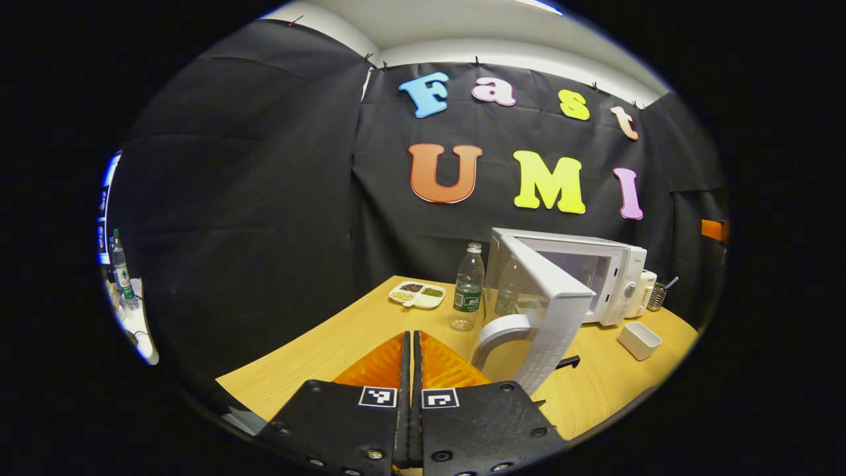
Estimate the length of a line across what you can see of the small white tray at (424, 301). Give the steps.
Real size ≈ 14.9 cm
Edges: (390, 291), (443, 297)
Size in the image = √((443 − 390)² + (297 − 291)²) = 53 px
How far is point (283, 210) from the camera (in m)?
0.597
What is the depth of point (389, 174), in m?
0.830
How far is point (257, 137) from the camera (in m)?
0.453
